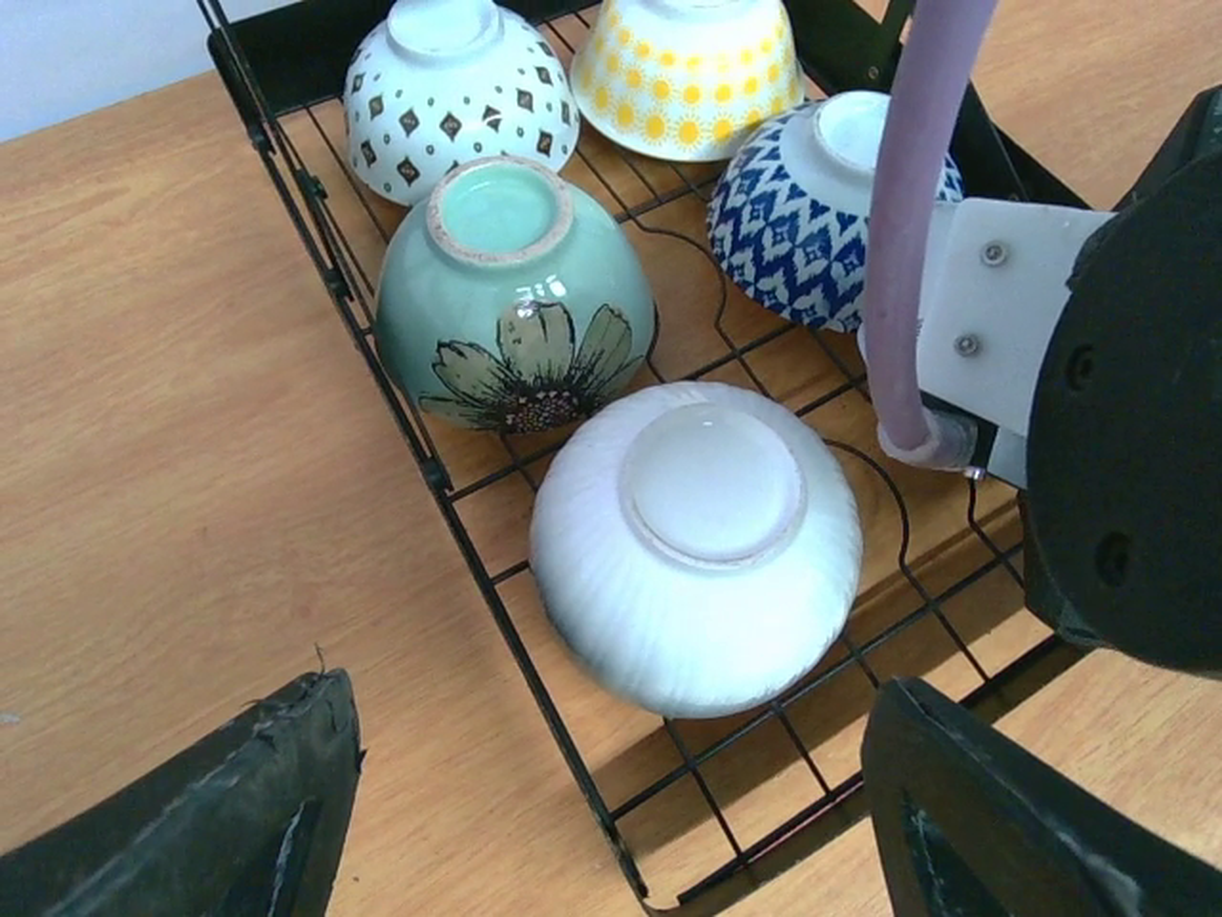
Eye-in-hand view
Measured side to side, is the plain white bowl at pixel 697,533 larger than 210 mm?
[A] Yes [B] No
[B]
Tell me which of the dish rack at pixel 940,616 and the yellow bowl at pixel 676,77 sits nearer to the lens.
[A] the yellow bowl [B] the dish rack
[B]
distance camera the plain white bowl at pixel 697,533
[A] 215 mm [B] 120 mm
[A]
